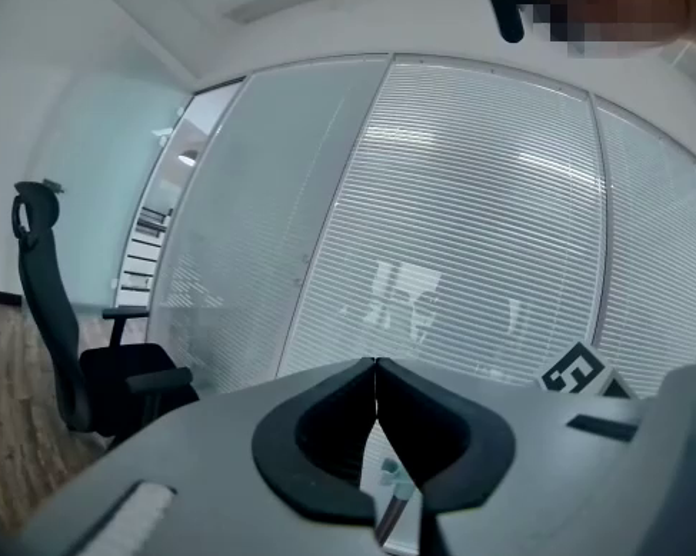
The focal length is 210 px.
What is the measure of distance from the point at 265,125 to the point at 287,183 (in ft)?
1.682

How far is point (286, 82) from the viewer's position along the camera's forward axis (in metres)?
1.063

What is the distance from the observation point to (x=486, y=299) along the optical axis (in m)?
0.637

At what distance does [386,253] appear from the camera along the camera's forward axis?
2.502 feet

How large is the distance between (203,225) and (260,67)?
4.263 feet

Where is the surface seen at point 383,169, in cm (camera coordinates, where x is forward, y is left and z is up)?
(79.4, -14.0, 43.9)

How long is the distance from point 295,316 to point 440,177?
0.789m

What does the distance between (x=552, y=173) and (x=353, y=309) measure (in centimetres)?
94.9

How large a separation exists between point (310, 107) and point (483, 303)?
125.2cm

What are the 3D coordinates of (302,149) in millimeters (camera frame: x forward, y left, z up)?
(943, 236, 624)

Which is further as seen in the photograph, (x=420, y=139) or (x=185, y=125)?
(x=185, y=125)

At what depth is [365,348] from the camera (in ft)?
2.487

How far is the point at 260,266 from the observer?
945 millimetres

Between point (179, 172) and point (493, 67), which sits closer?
point (493, 67)

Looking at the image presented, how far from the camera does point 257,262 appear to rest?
3.129 ft

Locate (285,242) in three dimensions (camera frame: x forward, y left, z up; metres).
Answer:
(0.913, 0.273, 0.151)

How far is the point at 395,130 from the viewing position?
792 millimetres

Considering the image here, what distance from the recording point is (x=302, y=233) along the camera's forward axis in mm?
889

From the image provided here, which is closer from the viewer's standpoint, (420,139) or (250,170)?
(420,139)

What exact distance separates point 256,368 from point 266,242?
1.843 ft

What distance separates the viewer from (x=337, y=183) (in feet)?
2.811
